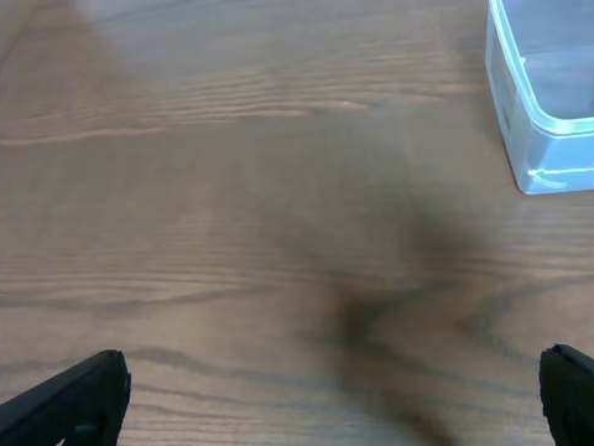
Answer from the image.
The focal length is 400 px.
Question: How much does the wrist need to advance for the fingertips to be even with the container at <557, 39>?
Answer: 349mm

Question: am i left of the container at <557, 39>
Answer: Yes

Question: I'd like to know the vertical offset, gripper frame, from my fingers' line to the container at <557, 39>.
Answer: Up by 62mm

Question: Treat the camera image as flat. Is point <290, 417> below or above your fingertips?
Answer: Below

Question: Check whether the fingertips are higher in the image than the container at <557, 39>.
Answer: No

